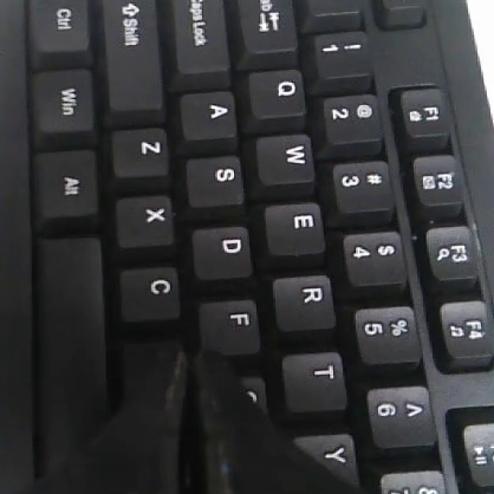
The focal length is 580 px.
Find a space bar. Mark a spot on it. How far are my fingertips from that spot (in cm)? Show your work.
Where the fingertips would meet: at (189, 423), depth: about 12.0 cm
Space bar: at (71, 366), depth: about 14.1 cm
Ahead = object depth - fingertip depth = 14.1 - 12.0 = 2.1 cm
Right of the fingertips: about -2.8 cm
Down from the fingertips: about -0.8 cm
Distance = sqrt(ahead^2 + right^2 + down^2) = sqrt(2.1^2 + (-2.8)^2 + (-0.8)^2) = 3.6 cm
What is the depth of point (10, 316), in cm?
14.6
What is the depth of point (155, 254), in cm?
14.7
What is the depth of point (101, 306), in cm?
14.4
